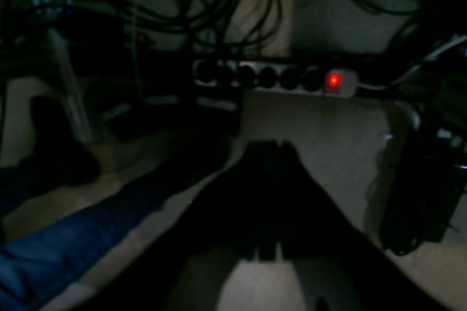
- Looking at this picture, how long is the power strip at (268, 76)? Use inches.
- 12in.
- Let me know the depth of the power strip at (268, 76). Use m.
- 0.51m.
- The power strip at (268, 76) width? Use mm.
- 51mm.
